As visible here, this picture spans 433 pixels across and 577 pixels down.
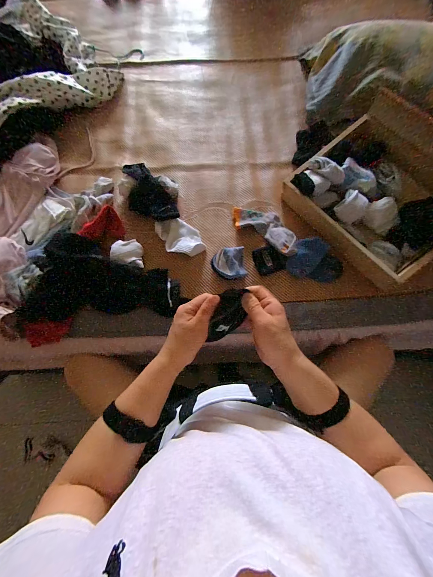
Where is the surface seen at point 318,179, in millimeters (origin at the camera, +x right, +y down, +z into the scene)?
(247, -265, 586)

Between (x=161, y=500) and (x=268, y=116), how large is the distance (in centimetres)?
98.5

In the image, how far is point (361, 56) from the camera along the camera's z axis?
2.386ft

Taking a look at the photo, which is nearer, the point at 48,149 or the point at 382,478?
the point at 382,478

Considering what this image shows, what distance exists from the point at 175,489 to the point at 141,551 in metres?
0.045

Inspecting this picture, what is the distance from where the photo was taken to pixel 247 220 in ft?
2.126

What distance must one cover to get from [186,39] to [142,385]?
1.277 metres

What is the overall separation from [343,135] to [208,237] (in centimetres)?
43.3

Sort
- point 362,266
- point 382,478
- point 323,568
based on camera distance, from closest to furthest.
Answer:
point 323,568
point 382,478
point 362,266

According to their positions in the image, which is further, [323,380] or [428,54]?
[428,54]

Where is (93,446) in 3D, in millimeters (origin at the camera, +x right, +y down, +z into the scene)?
(-159, 203, 310)

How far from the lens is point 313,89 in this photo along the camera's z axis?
0.753m

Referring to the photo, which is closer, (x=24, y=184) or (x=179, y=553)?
(x=179, y=553)

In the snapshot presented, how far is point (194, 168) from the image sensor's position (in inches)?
28.84

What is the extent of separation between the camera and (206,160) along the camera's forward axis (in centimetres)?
74.4

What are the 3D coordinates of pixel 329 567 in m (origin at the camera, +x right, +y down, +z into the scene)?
(0.077, 0.190, 0.164)

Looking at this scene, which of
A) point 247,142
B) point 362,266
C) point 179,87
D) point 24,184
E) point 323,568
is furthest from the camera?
point 179,87

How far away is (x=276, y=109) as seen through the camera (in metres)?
0.808

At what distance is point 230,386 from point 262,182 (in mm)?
564

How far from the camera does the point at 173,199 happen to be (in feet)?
2.131

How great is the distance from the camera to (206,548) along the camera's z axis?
0.176 meters

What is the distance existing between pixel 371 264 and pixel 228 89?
2.532 feet

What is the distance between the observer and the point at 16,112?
2.191ft
